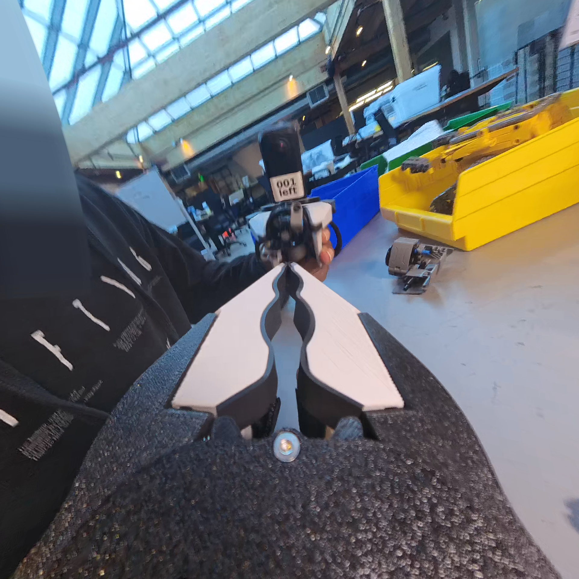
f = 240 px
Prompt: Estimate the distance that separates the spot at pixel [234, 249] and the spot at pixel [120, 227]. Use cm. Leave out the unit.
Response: 447.9

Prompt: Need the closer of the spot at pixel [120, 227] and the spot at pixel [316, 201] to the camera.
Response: spot at pixel [316, 201]

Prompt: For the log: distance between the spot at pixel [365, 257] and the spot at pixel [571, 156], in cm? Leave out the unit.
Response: 25.7

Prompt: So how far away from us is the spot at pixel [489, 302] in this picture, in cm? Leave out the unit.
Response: 23.1

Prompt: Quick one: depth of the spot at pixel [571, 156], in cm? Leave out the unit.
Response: 26.6

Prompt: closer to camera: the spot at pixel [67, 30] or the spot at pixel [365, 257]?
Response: spot at pixel [365, 257]

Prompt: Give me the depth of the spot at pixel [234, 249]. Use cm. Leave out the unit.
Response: 469.8

